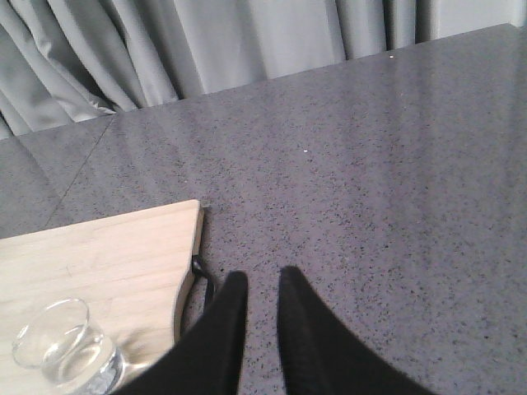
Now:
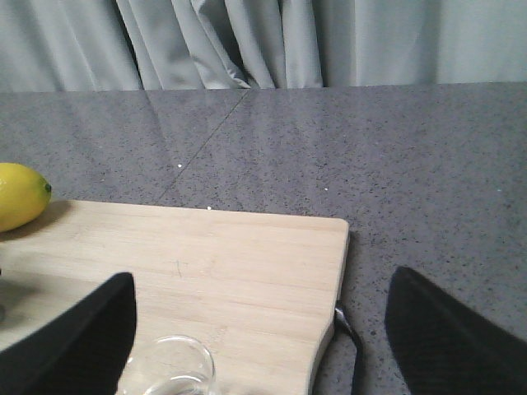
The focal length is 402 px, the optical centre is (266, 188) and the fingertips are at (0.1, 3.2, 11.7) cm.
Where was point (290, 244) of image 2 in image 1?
[156, 228]
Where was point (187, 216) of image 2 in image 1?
[70, 232]
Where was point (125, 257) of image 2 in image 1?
[22, 276]
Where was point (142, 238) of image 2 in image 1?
[33, 258]
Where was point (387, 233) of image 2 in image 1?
[231, 201]
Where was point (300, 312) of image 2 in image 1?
[166, 270]
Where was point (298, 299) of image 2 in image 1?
[164, 262]
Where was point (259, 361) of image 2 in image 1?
[138, 311]
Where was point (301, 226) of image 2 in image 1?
[164, 213]
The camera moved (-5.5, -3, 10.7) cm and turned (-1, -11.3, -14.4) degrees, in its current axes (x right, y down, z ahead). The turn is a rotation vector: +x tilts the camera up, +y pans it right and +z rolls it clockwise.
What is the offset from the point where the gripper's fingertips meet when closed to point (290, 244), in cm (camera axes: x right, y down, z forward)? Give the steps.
Match in image 1: (156, 228)
Lens distortion: small
With the camera's turn undone = (156, 228) rotated by (1, 11.3, 14.4) degrees = (232, 202)
Parallax in x = 232 − 290 = -58 px
Pixels from centre = 232 − 266 = -34 px
Depth = (focal length × move right − pixels from centre × move ahead) ÷ parallax = (402 × (-5.5) − (-34) × 10.7) ÷ (-58) = (-2211 − (-363.8)) ÷ (-58) = -1847.2 ÷ (-58) = 31.8 cm
Right of the camera = (x − centre x) × depth ÷ focal length = (290 − 266) × 31.8 ÷ 402 = 1.9 cm
Down from the camera = (y − centre y) × depth ÷ focal length = (244 − 188) × 31.8 ÷ 402 = 4.4 cm
From the fingertips = (right, down, depth) − fingertips = (1.9, 4.4, 31.8) − (0.1, 3.2, 11.7) = (1.8, 1.2, 20.1) cm
If I closed now, would that point be between the fingertips? no
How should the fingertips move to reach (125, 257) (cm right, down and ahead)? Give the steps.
Match in image 1: (22, 276)
Lens distortion: small
With the camera's turn undone = (22, 276) rotated by (1, 11.3, 14.4) degrees = (108, 213)
Parallax in y = 213 − 257 = -44 px
Pixels from centre = 213 − 188 = 25 px
Depth = (focal length × move down − pixels from centre × move ahead) ÷ parallax = (402 × (-3) − 25 × 10.7) ÷ (-44) = (-1206 − 267.5) ÷ (-44) = -1473.5 ÷ (-44) = 33.5 cm
Right of the camera = (x − centre x) × depth ÷ focal length = (125 − 266) × 33.5 ÷ 402 = -11.8 cm
Down from the camera = (y − centre y) × depth ÷ focal length = (257 − 188) × 33.5 ÷ 402 = 5.8 cm
From the fingertips = (right, down, depth) − fingertips = (-11.8, 5.8, 33.5) − (0.1, 3.2, 11.7) = (-11.9, 2.6, 21.8) cm
If I closed now, would that point be between the fingertips? no
